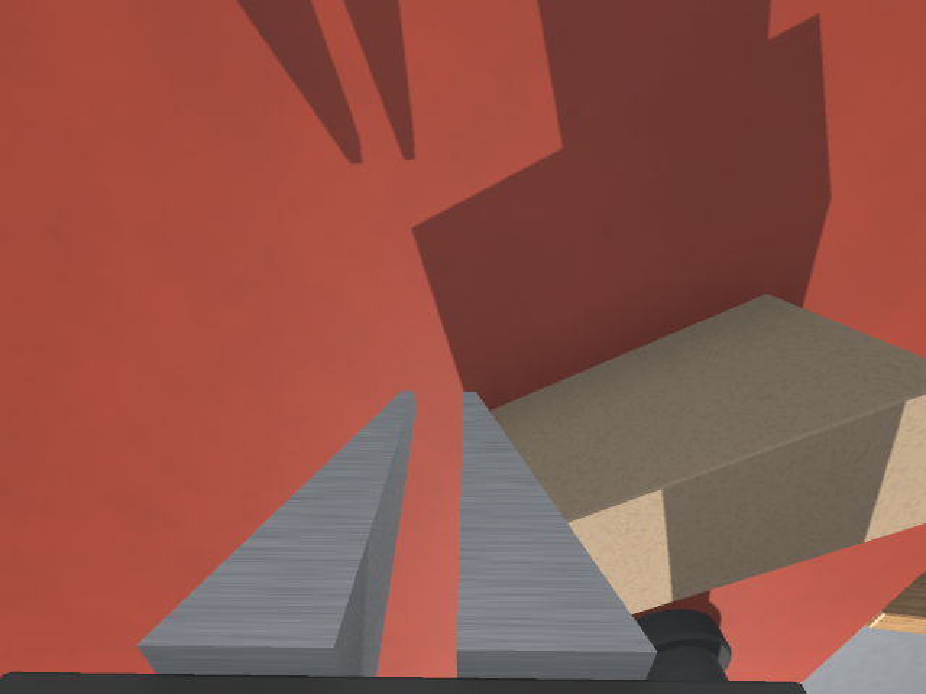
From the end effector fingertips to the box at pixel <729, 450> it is 103 millimeters.
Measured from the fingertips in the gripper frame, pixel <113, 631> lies 259 millimeters left, 247 millimeters down and 45 millimeters forward.
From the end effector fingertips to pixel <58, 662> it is 429 millimeters.
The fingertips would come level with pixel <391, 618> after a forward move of 55 millimeters.
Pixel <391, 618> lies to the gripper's left.
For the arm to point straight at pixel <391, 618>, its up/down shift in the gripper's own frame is 244 millimeters down.
